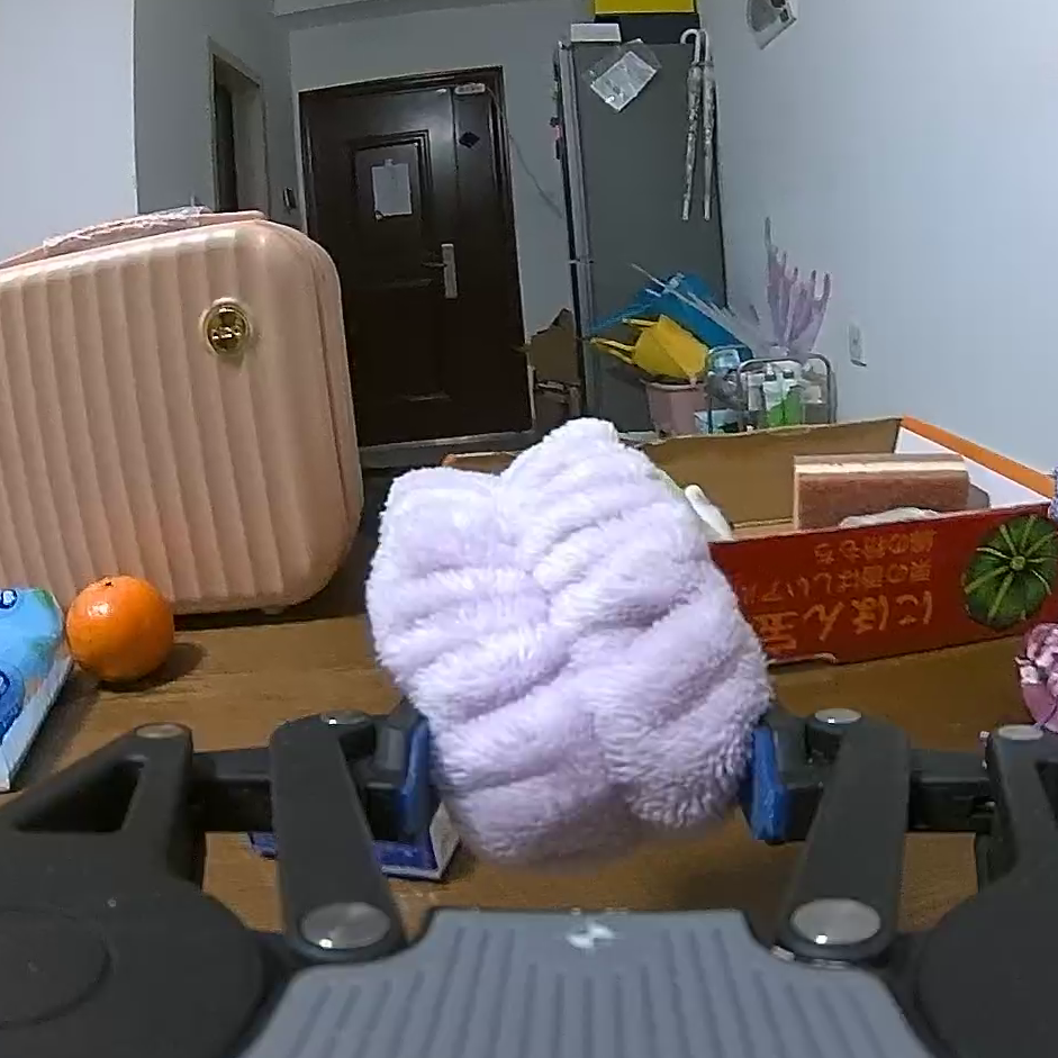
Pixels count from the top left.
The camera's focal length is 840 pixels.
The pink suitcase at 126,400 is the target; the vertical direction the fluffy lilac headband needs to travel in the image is up.
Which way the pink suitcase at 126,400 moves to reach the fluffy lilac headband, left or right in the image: right.
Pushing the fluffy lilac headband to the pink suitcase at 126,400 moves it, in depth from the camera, farther
